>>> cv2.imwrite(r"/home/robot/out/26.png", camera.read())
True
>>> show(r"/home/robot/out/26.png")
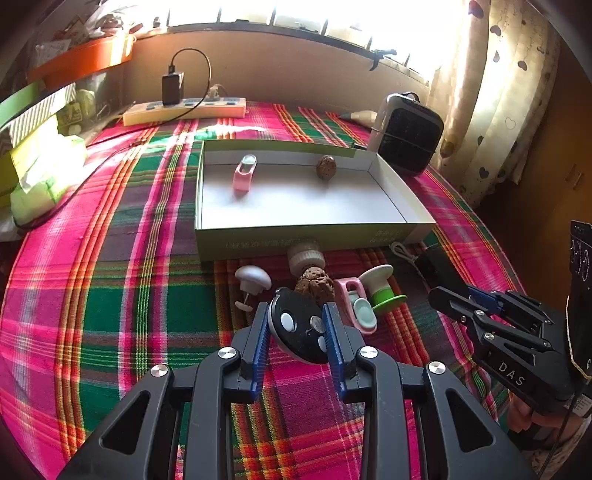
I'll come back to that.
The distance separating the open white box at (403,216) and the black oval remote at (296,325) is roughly 22 cm.
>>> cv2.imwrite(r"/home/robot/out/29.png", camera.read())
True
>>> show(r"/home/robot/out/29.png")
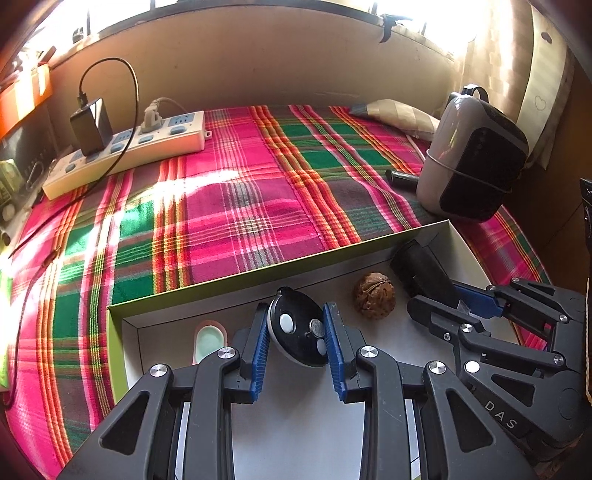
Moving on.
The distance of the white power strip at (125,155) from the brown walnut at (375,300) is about 28 cm.
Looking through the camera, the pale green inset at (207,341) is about 10 cm away.
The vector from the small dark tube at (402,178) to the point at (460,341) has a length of 19 cm.
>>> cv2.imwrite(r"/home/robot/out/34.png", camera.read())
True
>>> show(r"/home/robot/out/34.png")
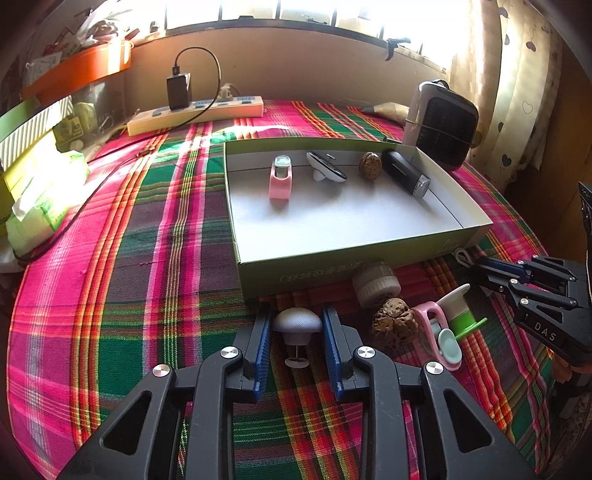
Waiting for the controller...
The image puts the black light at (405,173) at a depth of 22 cm.
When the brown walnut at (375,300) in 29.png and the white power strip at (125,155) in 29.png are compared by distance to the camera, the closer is the brown walnut.
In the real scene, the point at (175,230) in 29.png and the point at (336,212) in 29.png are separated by 13 cm, point to point.
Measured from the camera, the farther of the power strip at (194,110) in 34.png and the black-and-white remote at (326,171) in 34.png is the power strip.
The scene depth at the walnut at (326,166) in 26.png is 25 cm.
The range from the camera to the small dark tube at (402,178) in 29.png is 22 cm.
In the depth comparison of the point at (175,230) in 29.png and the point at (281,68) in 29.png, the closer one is the point at (175,230) in 29.png.
